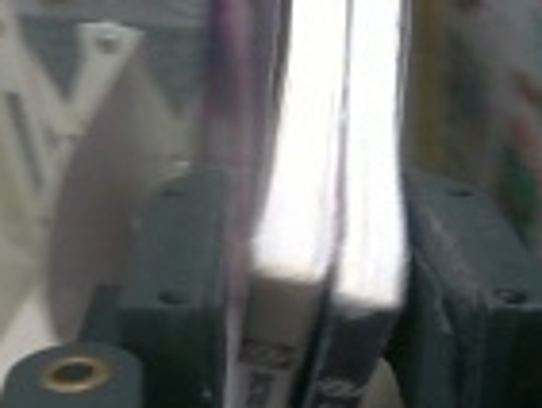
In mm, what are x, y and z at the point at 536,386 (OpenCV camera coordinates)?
(23, 16, 76)

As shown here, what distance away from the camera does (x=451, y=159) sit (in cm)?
22.3

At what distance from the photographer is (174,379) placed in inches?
2.95

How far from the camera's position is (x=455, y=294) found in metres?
0.081

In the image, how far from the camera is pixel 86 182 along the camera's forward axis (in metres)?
0.284

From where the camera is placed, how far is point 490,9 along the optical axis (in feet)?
0.581

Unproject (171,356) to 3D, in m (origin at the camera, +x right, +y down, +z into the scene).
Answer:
(-0.009, 0.013, 0.075)

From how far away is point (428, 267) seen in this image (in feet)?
0.284

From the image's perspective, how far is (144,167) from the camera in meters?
0.327

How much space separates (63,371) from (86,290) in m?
0.240

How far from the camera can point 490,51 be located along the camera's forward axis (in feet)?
0.599

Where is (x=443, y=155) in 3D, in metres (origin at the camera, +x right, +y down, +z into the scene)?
(0.047, -0.013, 0.229)

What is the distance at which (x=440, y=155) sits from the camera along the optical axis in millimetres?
232

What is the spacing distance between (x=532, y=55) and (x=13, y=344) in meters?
0.300
